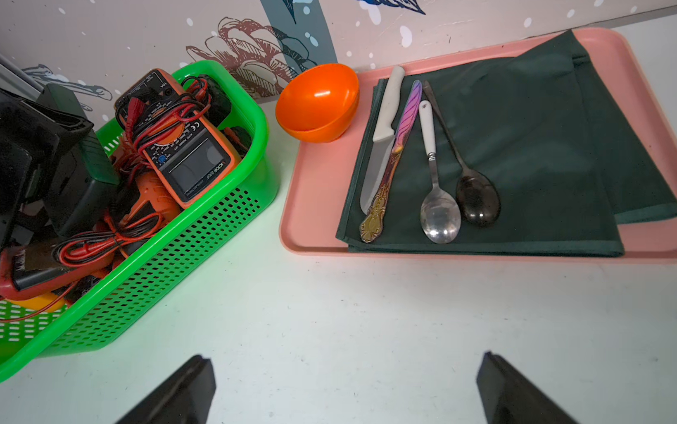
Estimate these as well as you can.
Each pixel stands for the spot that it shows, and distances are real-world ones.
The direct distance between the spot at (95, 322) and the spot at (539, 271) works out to 44 cm.
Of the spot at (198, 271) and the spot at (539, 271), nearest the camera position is the spot at (539, 271).
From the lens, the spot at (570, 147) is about 26 cm away.
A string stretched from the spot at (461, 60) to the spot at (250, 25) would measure 33 cm.
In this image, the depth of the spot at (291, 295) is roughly 30 cm.
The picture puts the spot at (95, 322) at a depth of 30 cm.
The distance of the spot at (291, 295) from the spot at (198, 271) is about 14 cm.
